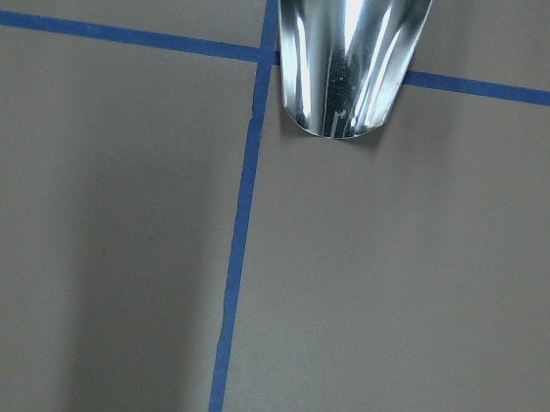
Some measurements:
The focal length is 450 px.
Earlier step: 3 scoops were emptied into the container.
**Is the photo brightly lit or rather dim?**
Rather dim

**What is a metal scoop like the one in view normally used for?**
Scooping up loose material

**From the camera, how far is the metal scoop at pixel (351, 46)? In millimetres, please.**
The camera sees the metal scoop at pixel (351, 46) at a depth of 294 millimeters.

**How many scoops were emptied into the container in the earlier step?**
3 scoops

**I'm wondering how far the spot at pixel (439, 109) is from the metal scoop at pixel (351, 46). In millimetres, please.**
The distance separating the metal scoop at pixel (351, 46) and the spot at pixel (439, 109) is roughly 79 millimeters.

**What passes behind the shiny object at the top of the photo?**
A blue line on the grey surface passes behind it.

